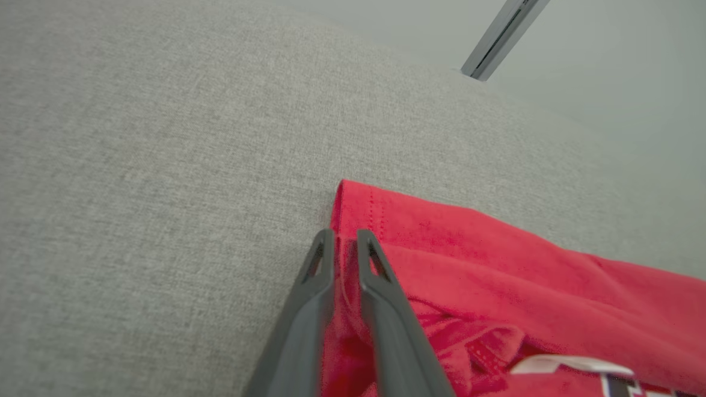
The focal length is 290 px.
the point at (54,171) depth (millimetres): 111
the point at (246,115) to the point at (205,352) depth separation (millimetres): 67
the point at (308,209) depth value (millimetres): 135
